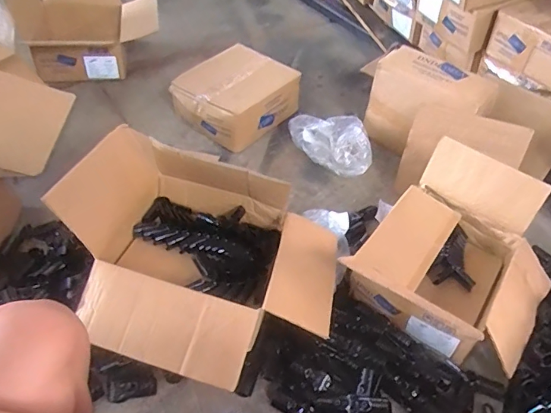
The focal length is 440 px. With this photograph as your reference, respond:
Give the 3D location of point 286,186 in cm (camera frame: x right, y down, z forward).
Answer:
(2.2, -4.1, 88.0)

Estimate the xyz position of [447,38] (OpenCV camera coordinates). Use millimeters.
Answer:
(580, -568, 1446)

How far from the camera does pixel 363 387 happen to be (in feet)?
2.722

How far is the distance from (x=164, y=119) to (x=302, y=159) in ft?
1.676

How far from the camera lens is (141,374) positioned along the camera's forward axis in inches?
33.49

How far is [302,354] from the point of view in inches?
34.80

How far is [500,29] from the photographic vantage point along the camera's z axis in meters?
1.278

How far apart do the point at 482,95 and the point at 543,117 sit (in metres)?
0.192

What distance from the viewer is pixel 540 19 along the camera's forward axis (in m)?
1.220

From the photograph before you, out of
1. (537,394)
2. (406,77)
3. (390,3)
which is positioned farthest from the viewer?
(390,3)

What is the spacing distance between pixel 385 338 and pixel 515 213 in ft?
1.421

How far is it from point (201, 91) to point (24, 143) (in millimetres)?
558

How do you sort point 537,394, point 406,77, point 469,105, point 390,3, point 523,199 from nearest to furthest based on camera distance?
1. point 537,394
2. point 523,199
3. point 469,105
4. point 406,77
5. point 390,3

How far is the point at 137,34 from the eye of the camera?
1593mm

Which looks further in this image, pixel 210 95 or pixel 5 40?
pixel 5 40

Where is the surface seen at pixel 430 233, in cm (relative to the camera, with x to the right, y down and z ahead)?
(35.5, 6.1, 99.3)

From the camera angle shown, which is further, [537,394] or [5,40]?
[5,40]

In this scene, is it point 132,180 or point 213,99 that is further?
point 213,99

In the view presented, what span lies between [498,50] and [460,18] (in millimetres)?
156

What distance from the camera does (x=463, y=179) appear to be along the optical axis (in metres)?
1.049

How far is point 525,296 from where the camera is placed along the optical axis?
0.909 m

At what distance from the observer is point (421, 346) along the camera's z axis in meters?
0.905

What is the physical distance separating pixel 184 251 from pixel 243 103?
1.734 ft
